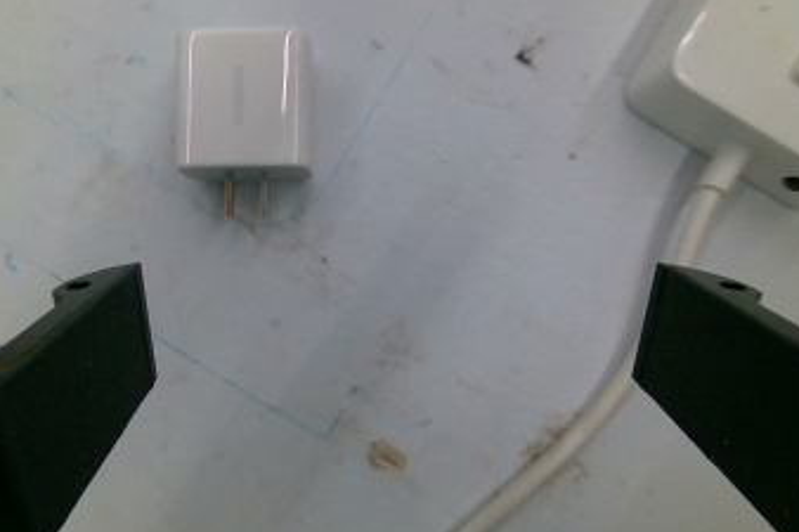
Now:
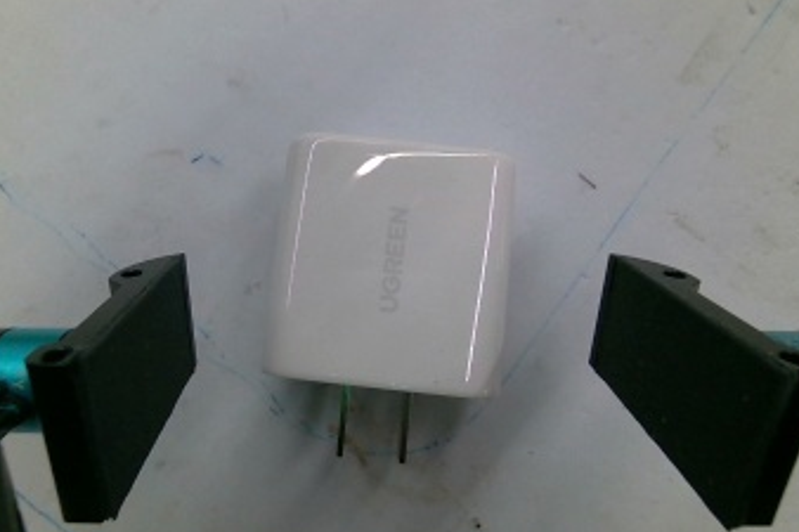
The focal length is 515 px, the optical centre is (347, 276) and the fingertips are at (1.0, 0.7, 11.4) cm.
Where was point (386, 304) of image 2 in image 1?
[237, 120]
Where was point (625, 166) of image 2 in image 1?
[400, 32]
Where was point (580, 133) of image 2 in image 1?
[370, 14]
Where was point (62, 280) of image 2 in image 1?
[57, 146]
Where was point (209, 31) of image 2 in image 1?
out of view
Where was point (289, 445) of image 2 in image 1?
[208, 228]
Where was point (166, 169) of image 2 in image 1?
[111, 69]
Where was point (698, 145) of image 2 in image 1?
[445, 13]
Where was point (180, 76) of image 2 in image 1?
[111, 8]
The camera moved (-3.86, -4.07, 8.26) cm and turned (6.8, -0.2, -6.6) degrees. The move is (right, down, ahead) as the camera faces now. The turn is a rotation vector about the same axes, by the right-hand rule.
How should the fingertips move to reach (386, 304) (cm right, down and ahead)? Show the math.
Match in image 1: (237, 120)
Lens distortion: small
Corrected for the turn = (237, 120) rotated by (-6.8, 0.2, 6.6) degrees = (257, 174)
Parallax in y = 174 − 304 = -130 px
Pixels from centre = 174 − 276 = -102 px
Depth = (focal length × move down − pixels from centre × move ahead) ÷ parallax = (515 × (-4.07) − (-102) × 8.26) ÷ (-130) = (-2096.05 − (-842.52)) ÷ (-130) = -1253.53 ÷ (-130) = 9.6 cm
Right of the camera = (x − centre x) × depth ÷ focal length = (386 − 347) × 9.6 ÷ 515 = 0.7 cm
Down from the camera = (y − centre y) × depth ÷ focal length = (304 − 276) × 9.6 ÷ 515 = 0.5 cm
Offset = (right, down, depth) − fingertips = (0.7, 0.5, 9.6) − (1.0, 0.7, 11.4) = (-0.3, -0.2, -1.8) cm
Would closing now pinch that exact spot? yes
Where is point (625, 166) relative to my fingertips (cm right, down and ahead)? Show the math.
Match in image 1: (400, 32)
Lens distortion: small
Corrected for the turn = (400, 32) rotated by (-6.8, 0.2, 6.6) degrees = (422, 110)
Parallax in x = 422 − 625 = -203 px
Pixels from centre = 422 − 347 = 75 px
Depth = (focal length × move right − pixels from centre × move ahead) ÷ parallax = (515 × (-3.86) − 75 × 8.26) ÷ (-203) = (-1987.9 − 619.5) ÷ (-203) = -2607.4 ÷ (-203) = 12.8 cm
Right of the camera = (x − centre x) × depth ÷ focal length = (625 − 347) × 12.8 ÷ 515 = 6.9 cm
Down from the camera = (y − centre y) × depth ÷ focal length = (166 − 276) × 12.8 ÷ 515 = -2.7 cm
Offset = (right, down, depth) − fingertips = (6.9, -2.7, 12.8) − (1.0, 0.7, 11.4) = (5.9, -3.4, 1.4) cm
Would closing now pinch that exact spot? no
